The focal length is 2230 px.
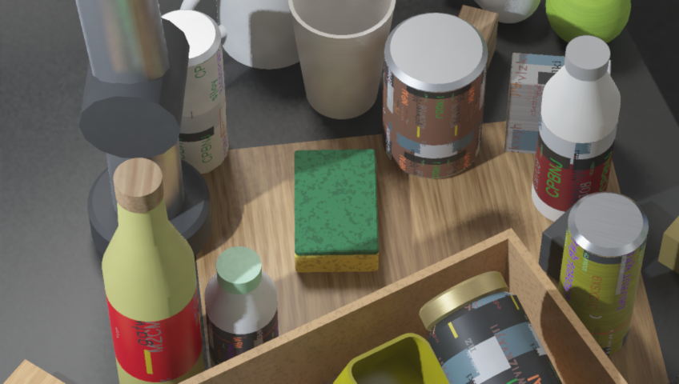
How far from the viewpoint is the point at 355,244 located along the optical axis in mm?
1587

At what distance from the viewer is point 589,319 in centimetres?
151.8

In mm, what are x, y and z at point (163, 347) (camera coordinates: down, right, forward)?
(103, -116, 1471)

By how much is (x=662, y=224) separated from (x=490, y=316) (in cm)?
26.0

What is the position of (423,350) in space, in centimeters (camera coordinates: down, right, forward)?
(10.7, 5.7, 150.4)

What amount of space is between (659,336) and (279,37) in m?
0.37

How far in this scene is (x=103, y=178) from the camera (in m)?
1.61

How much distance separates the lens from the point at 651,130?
1.68 metres

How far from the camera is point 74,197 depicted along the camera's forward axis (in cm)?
164.7

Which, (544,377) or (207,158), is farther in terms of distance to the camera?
(207,158)

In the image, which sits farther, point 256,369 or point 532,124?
point 532,124

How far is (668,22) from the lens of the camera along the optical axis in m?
2.99

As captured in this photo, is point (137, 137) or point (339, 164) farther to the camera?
point (339, 164)

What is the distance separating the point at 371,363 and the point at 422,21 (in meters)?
0.26

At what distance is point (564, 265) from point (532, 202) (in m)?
0.15

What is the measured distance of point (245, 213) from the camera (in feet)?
5.37

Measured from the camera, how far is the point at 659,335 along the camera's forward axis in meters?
1.57

